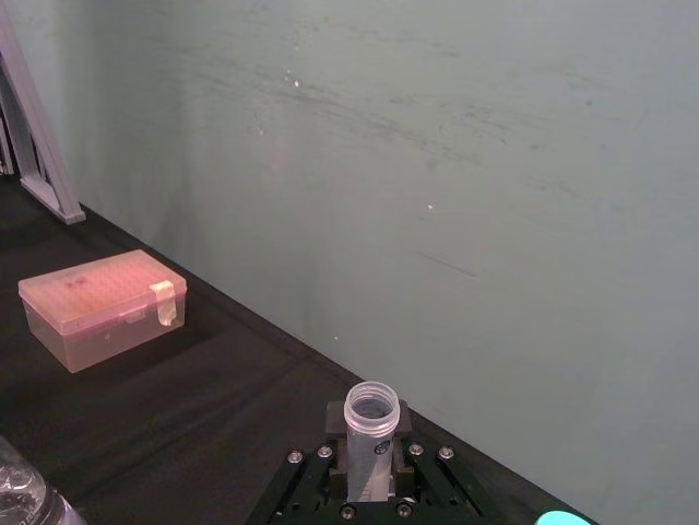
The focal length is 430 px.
[request] How much distance separates the camera from the surface at (259, 267)? Roughly is fine.
[reply] 1.02m
[request] Compared with the surface at (212, 42), is the surface at (513, 503) closer to the camera?
[reply] yep
[request] Depth to the surface at (565, 439), please. Roughly is fine.
[reply] 0.71m
[request] distance from the surface at (74, 381) to the surface at (513, 503)? Roughly is fine.
[reply] 0.37m
[request] Is the surface at (121, 206) in excess of 3m from the lens?
[reply] nope
[request] What's the z-distance of the surface at (74, 381) from the camera? Roughly is fine.
[reply] 0.36m
